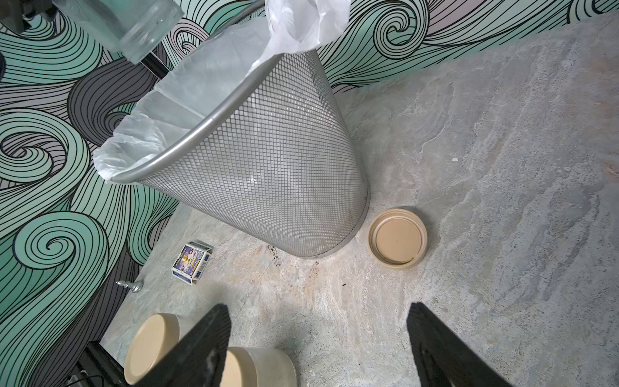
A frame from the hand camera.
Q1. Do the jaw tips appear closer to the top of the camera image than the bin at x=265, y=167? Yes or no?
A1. No.

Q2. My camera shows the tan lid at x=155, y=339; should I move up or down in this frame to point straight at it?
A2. Nudge it down.

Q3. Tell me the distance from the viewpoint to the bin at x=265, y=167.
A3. I'd estimate 7.9 inches.

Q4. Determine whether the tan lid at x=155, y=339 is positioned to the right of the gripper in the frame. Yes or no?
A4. no

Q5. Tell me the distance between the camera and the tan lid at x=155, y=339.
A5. Roughly 12.2 inches.

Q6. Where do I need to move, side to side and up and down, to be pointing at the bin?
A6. Go 1.9 inches left and 0.7 inches up.

